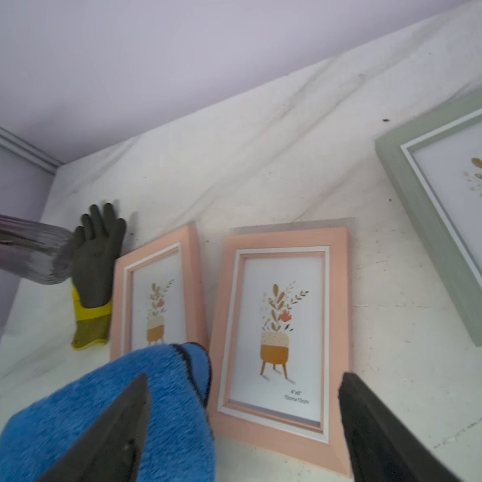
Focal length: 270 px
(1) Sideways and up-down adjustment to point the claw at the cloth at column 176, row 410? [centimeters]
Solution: Left: 4.2 centimeters, down: 7.7 centimeters
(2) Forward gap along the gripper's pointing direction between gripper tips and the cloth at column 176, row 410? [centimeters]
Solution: 4.4 centimeters
